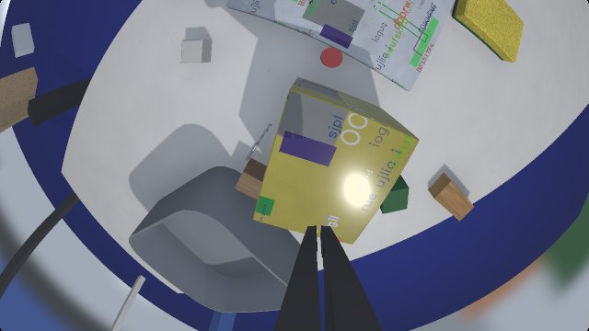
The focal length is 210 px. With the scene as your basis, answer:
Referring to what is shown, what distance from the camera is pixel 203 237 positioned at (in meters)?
0.34

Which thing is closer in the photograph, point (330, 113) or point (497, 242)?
point (330, 113)

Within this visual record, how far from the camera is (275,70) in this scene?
203mm

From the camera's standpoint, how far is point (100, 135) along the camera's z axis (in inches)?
10.03

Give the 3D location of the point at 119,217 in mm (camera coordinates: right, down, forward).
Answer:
(-407, 121, 356)

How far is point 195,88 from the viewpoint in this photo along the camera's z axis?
0.22 m

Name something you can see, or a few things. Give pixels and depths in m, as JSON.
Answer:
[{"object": "bin", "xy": [212, 250], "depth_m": 0.355}, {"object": "cube", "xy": [396, 197], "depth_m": 0.229}, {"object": "box", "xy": [331, 162], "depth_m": 0.143}, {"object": "cap", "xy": [331, 57], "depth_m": 0.176}, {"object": "block", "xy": [251, 178], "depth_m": 0.229}]

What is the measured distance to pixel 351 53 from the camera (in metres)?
0.18

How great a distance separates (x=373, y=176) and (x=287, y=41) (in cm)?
15.4

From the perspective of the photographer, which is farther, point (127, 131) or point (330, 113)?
point (127, 131)

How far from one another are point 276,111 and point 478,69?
0.26 metres

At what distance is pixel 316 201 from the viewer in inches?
6.31

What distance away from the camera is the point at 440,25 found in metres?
0.15

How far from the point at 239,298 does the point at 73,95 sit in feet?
4.97

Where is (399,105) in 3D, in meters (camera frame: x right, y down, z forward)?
(0.119, -0.068, 0.210)

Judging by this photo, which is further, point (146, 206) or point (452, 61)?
point (146, 206)

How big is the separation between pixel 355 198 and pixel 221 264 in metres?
0.34

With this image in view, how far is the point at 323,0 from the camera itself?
153 mm
